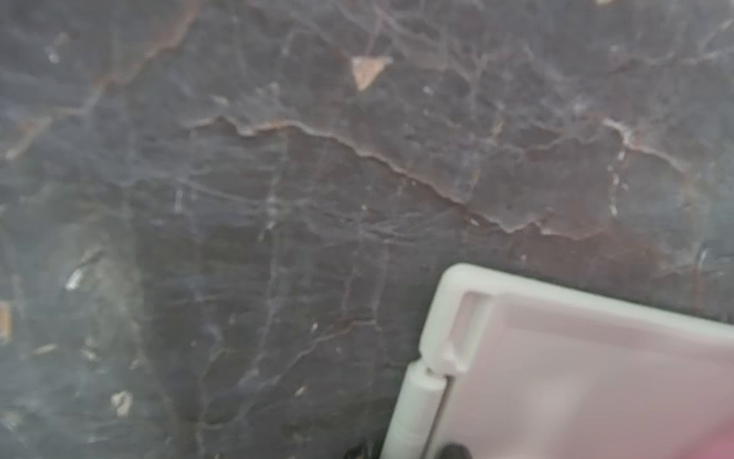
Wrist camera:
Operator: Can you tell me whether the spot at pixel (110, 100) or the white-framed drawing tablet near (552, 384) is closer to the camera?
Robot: the spot at pixel (110, 100)
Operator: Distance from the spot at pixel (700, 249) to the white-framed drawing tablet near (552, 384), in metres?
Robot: 0.043 m
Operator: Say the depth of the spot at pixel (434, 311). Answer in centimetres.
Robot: 8.5 cm
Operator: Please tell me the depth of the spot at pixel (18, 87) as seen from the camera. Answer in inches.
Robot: 2.4 in
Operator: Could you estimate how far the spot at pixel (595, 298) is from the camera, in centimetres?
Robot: 9.1 cm
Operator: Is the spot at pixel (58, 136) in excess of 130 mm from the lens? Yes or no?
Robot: no
